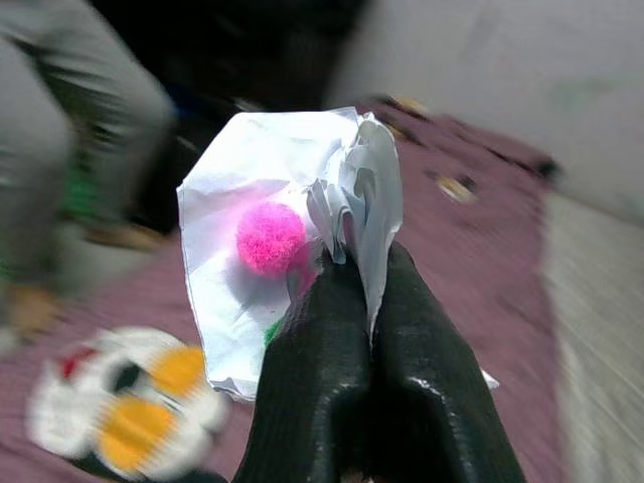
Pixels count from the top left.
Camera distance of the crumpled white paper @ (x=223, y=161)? 12.0 cm
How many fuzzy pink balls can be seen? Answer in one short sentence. There is one fuzzy pink ball.
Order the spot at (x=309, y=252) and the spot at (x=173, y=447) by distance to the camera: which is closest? The spot at (x=309, y=252)
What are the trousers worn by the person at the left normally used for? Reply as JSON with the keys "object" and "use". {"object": "trousers", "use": "clothing that covers the legs"}
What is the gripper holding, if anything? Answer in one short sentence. The gripper is holding a crumpled piece of white paper.
